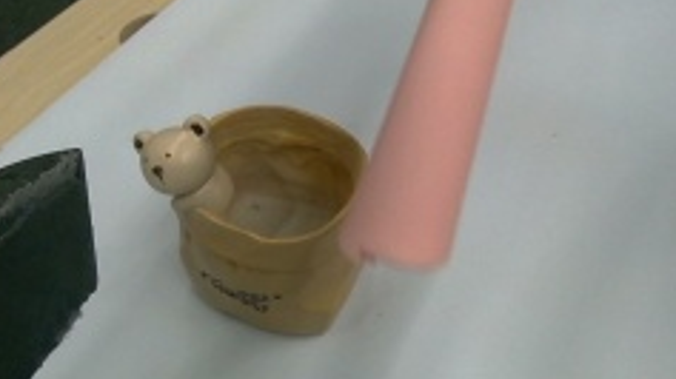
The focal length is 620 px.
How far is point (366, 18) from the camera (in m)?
0.443
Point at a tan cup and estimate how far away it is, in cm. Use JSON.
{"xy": [269, 266], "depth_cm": 23.3}
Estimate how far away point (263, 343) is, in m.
0.277
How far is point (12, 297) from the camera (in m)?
0.070
